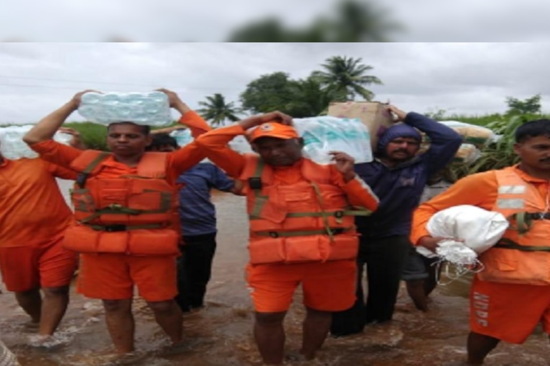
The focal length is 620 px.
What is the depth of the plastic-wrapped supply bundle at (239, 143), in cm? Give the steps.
Edge pixels: (237, 135), (249, 153)
Real size ≈ 13.4 cm
Apparent size = √((249 - 237)² + (153 - 135)²) = 22 px
Depth = focal length × real size / apparent size = 620 × 13.4 / 22 = 377.6 cm
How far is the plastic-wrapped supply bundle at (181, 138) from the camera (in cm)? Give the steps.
Edge pixels: (175, 140), (191, 130)
Real size ≈ 15.9 cm
Apparent size = √((191 - 175)² + (140 - 130)²) = 19 px
Depth = focal length × real size / apparent size = 620 × 15.9 / 19 = 518.8 cm
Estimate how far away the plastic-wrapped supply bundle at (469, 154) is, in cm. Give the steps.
Edge pixels: (454, 155), (480, 155)
Real size ≈ 20.9 cm
Apparent size = 480 - 454 = 26 px
Depth = focal length × real size / apparent size = 620 × 20.9 / 26 = 498.4 cm
